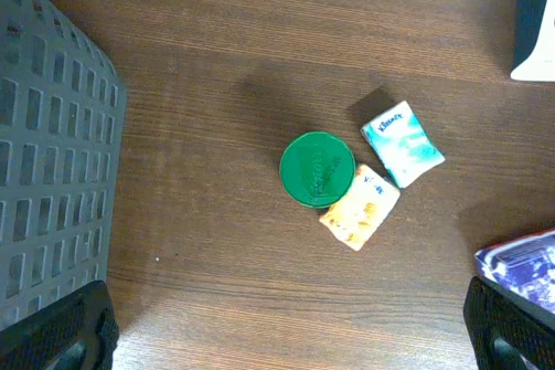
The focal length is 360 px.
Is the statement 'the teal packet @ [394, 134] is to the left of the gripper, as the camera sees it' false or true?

false

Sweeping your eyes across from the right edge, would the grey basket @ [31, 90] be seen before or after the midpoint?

after

